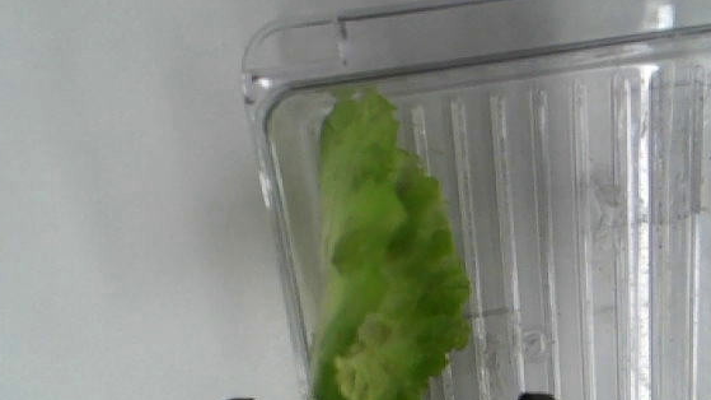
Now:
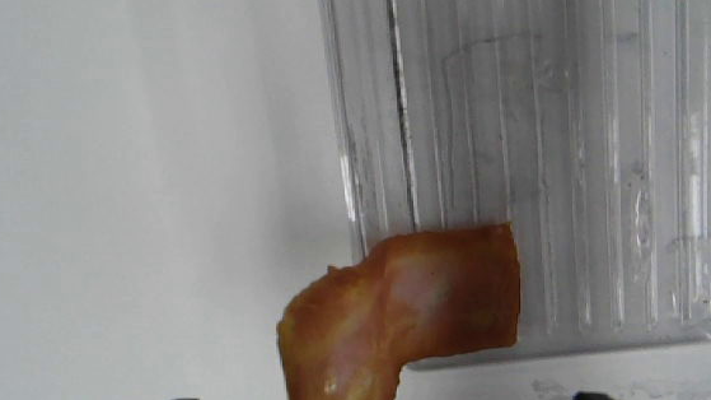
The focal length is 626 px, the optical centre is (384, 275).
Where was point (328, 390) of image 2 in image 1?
out of view
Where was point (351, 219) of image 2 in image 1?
out of view
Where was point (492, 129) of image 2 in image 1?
[471, 396]
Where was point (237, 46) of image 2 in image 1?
[201, 333]
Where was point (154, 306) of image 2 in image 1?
out of view
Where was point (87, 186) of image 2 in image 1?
out of view
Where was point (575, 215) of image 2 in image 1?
out of view
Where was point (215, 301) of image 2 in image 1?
out of view
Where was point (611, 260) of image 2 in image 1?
out of view
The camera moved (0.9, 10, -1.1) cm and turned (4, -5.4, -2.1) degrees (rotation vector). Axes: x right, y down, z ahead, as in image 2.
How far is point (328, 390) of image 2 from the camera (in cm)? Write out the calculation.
In image 1: out of view, so can't triangulate
Depth by eye ≈ 13.5 cm
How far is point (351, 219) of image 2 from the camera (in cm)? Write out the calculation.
In image 1: out of view, so can't triangulate
Depth by eye ≈ 21.0 cm
